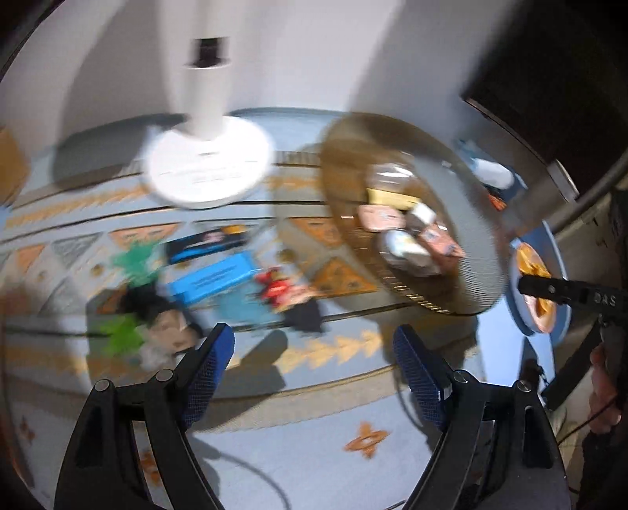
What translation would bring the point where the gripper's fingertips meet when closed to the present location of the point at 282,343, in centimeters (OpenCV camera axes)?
(-2.5, 3.6, 6.9)

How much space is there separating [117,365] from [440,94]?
22.37 inches

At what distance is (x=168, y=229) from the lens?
213 mm

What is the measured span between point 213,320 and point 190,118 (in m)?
0.23

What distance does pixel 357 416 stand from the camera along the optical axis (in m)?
0.19

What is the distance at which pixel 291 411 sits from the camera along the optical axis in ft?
0.58

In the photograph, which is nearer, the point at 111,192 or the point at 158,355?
the point at 158,355

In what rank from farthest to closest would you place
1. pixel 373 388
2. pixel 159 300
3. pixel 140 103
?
1. pixel 140 103
2. pixel 373 388
3. pixel 159 300

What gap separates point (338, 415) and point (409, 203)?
0.869 ft

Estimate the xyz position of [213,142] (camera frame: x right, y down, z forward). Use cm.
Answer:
(-11.9, -14.5, 25.1)

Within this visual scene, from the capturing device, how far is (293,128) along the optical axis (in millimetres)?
318

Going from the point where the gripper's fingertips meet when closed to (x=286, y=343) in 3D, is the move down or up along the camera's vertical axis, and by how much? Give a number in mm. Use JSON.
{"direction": "down", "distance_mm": 36}

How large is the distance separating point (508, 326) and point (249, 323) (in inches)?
15.10

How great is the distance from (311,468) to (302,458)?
1.4cm

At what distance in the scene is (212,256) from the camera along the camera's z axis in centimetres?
21.5

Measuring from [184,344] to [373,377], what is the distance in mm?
168

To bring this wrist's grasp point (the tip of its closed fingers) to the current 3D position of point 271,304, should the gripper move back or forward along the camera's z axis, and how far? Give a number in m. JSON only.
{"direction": "forward", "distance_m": 0.063}

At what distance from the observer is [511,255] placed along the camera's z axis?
333mm

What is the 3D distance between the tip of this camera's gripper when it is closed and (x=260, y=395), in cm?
9.8

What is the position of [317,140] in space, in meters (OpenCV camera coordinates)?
(0.009, -0.177, 0.322)

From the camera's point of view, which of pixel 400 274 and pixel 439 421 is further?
pixel 400 274

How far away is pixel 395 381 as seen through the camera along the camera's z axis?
0.21 m

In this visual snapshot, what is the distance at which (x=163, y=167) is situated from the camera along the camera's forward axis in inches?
8.68

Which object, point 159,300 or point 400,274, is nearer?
point 159,300

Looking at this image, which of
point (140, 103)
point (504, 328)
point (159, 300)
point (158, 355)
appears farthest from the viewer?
point (504, 328)

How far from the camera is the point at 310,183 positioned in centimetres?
28.3

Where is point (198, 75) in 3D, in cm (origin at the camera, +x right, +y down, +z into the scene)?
(-11.3, -18.7, 16.8)
